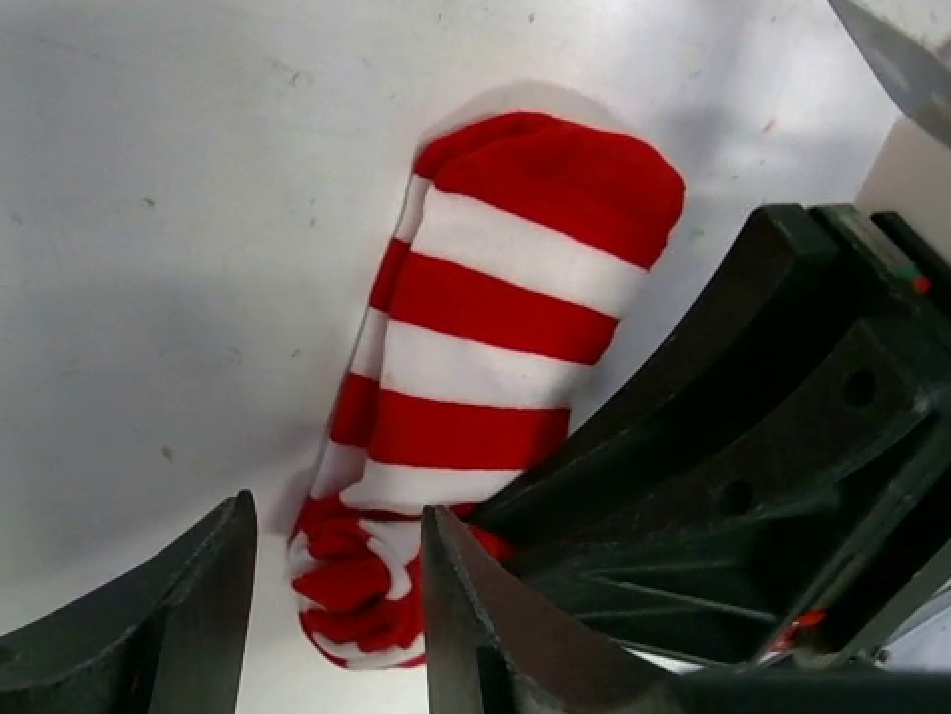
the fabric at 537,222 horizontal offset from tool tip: right 0.045 m
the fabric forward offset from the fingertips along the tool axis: 0.073 m
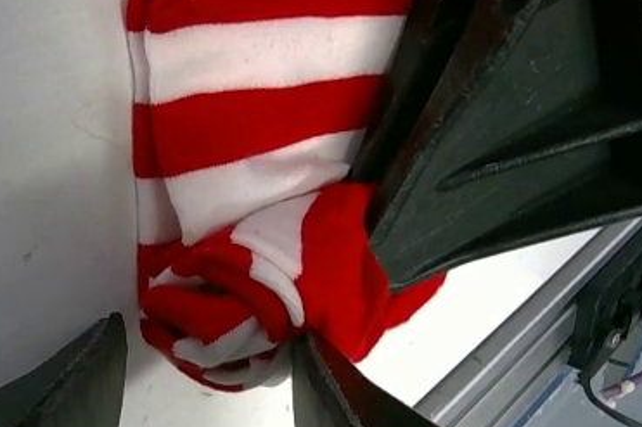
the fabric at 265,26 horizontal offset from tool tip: right 0.012 m
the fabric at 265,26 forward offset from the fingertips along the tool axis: 0.049 m
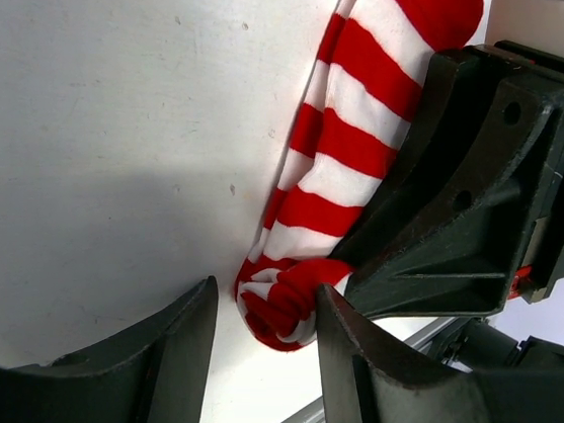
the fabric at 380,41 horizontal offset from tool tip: right 0.041 m
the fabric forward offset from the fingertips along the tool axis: 0.067 m
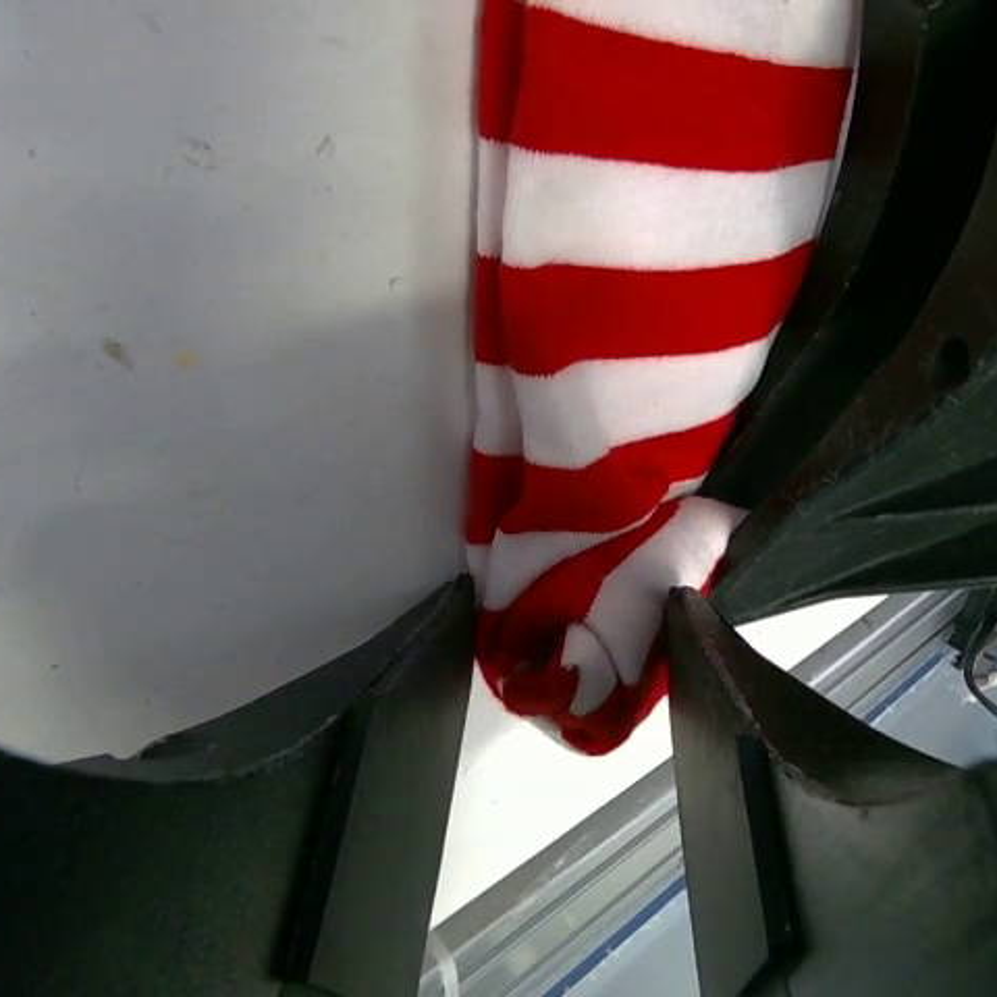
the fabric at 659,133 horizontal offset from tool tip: right 0.014 m
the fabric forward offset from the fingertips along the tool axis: 0.036 m
